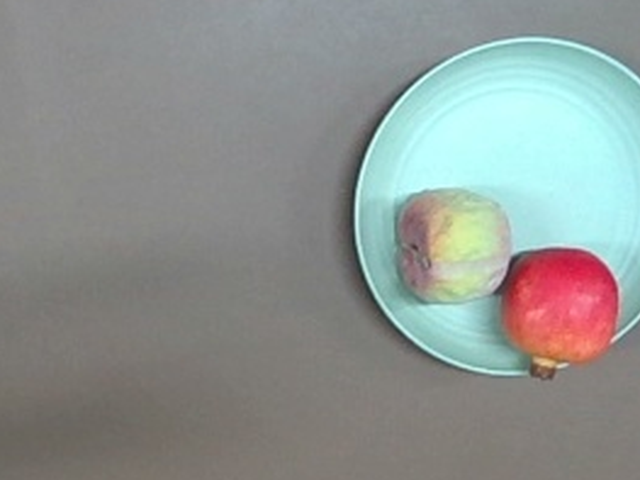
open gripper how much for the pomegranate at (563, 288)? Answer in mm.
Roughly 69mm

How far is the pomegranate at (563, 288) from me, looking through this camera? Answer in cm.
Roughly 58.6cm

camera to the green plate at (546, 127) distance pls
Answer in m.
Roughly 0.631m

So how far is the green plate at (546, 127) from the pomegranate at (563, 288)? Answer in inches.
Roughly 4.6in

